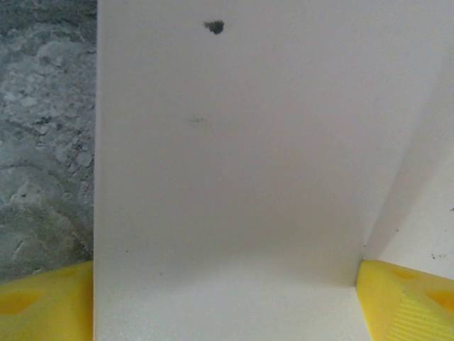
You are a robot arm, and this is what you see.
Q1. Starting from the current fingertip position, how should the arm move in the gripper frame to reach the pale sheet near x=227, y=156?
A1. left 2 mm, up 41 mm, forward 5 mm

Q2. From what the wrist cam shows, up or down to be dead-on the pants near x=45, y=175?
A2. I can't spot any pants.

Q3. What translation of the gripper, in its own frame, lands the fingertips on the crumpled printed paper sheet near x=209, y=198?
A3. This photo doesn't show any crumpled printed paper sheet.

